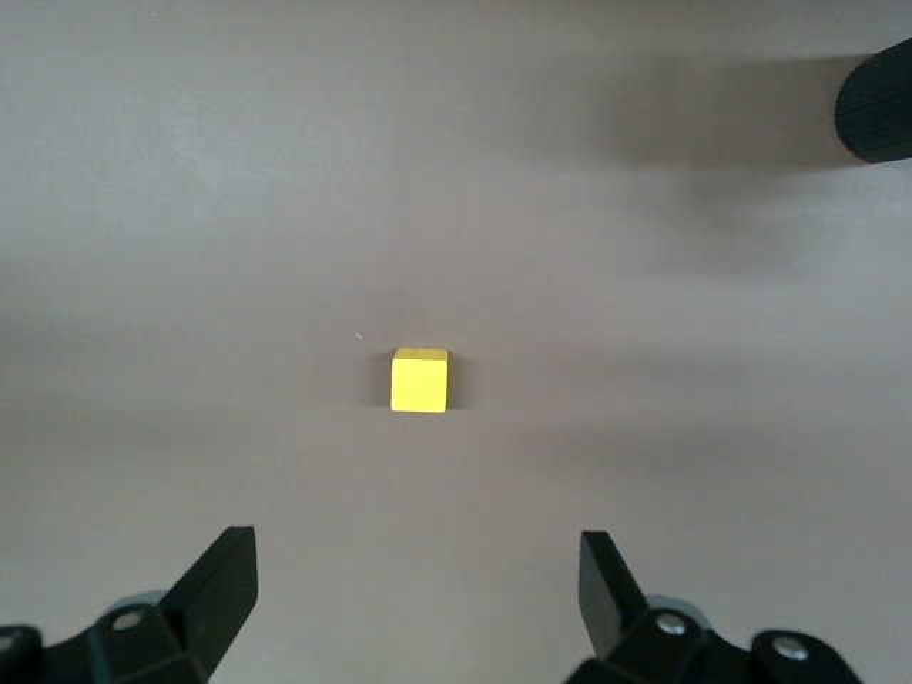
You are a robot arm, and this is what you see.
Does the block at pixel column 419, row 369 lie left or right of the jaws?
Answer:
Left.
fingertips to the block at pixel column 419, row 369, forward component along the gripper's pointing direction only?
Answer:
About 13.0 inches.
